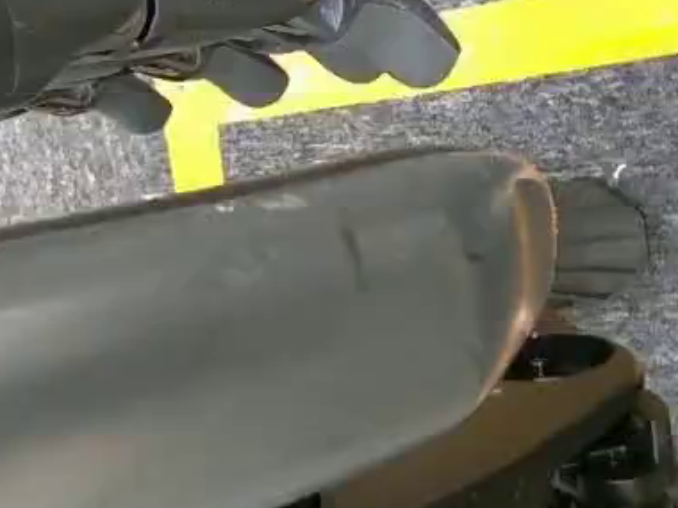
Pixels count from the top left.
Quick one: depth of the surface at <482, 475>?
approx. 7.4 inches
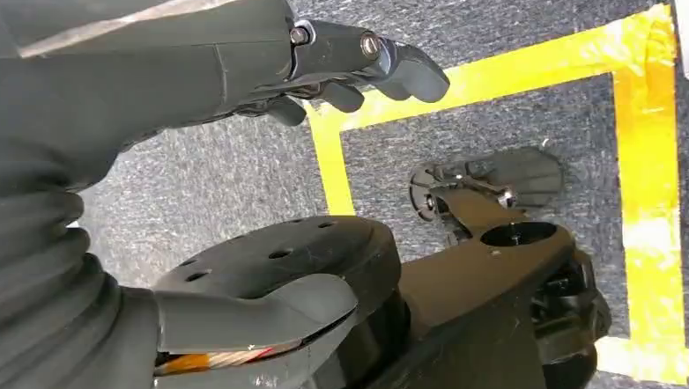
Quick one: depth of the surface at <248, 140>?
approx. 32.9 inches
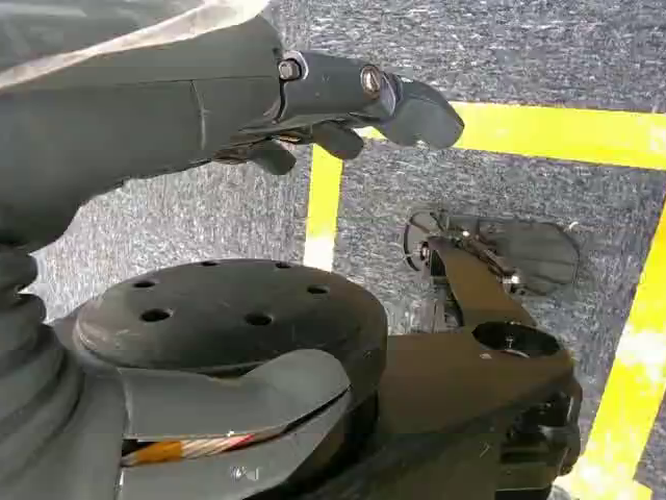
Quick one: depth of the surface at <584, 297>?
approx. 22.0 inches
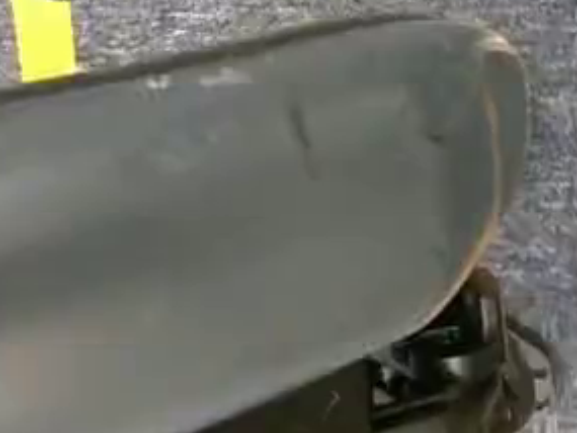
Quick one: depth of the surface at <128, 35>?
approx. 27.8 inches
